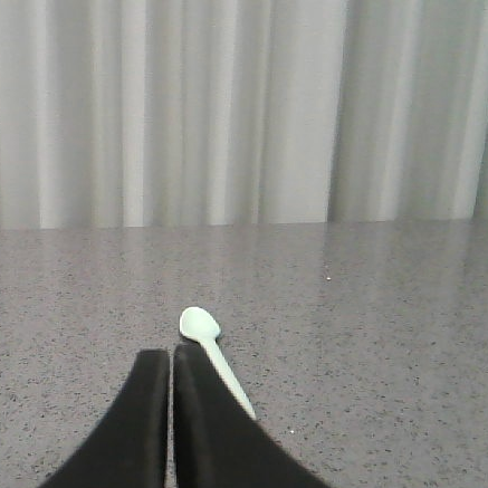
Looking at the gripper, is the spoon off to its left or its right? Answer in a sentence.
That's right.
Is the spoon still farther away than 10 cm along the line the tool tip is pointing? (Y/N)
Y
